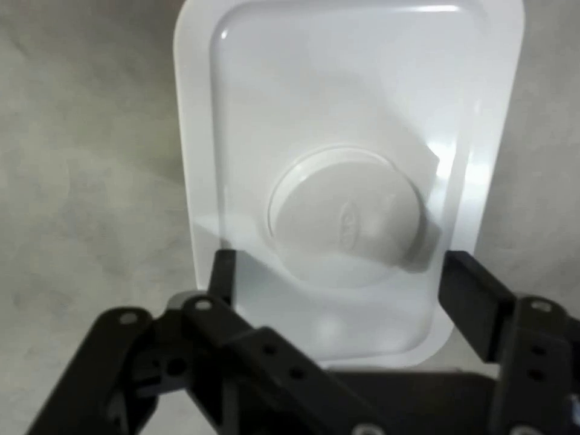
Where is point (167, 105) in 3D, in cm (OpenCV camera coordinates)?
(-8.2, -7.4, 29.0)

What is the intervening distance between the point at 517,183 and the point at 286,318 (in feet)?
0.83

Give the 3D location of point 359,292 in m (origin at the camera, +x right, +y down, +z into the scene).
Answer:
(0.029, 0.031, 0.189)

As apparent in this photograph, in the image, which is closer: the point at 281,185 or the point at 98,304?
the point at 281,185

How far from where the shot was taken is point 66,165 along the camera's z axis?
0.30 meters

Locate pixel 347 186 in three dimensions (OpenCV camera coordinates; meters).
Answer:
(0.021, -0.011, 0.164)

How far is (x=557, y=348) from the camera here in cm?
9.7

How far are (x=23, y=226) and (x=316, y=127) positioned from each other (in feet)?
0.87

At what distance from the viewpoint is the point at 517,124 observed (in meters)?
0.33

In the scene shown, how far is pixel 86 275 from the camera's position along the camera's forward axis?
1.132 ft

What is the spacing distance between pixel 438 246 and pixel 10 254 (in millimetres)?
309

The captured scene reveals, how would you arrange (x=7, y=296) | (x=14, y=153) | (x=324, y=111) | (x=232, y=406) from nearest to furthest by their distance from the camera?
(x=232, y=406), (x=324, y=111), (x=14, y=153), (x=7, y=296)

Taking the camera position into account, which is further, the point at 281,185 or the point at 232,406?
the point at 281,185

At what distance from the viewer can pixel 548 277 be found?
0.41 meters

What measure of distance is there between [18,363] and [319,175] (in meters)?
0.36

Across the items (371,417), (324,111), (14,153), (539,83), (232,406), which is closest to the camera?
(371,417)

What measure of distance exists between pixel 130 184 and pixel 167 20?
0.12 meters

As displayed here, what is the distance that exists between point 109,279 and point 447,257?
0.28m

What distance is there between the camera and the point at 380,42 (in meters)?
0.14

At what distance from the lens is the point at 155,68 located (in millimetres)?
278

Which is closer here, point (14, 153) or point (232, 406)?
point (232, 406)

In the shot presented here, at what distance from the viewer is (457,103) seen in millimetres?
159

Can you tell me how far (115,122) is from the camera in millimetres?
290
